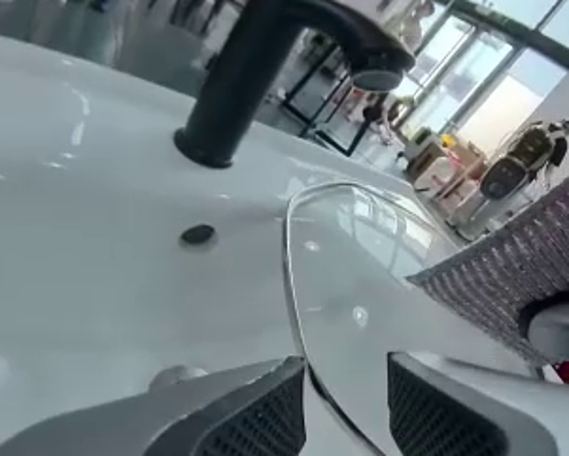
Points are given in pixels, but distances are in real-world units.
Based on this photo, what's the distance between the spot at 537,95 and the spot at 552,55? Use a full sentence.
The distance of the spot at 537,95 from the spot at 552,55 is about 0.62m.
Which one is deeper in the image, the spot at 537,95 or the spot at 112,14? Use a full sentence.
Of the spot at 112,14 and the spot at 537,95, the more remote from the camera is the spot at 537,95.
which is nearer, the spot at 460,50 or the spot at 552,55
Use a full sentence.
Looking at the spot at 460,50 and the spot at 552,55, the camera sits closer to the spot at 552,55.
